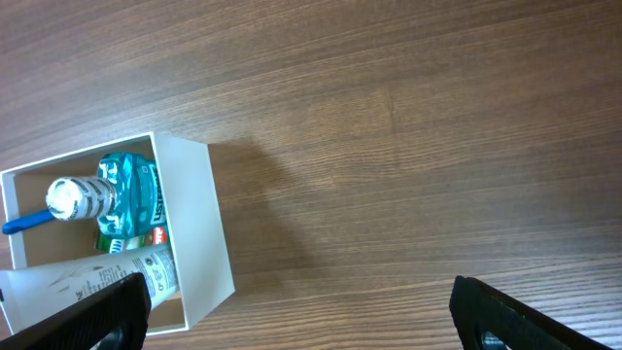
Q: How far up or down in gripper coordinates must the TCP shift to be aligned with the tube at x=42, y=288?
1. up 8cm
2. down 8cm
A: 2.
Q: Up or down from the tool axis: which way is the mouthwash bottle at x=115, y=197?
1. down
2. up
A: 1.
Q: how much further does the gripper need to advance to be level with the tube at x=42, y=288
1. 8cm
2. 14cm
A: 1.
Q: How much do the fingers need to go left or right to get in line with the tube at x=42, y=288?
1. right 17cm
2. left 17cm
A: 2.
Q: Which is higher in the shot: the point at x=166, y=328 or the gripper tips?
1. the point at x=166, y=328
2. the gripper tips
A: 2.
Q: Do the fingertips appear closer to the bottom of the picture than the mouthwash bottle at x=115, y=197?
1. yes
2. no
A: 1.
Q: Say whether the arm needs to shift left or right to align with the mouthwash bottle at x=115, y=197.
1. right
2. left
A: 2.
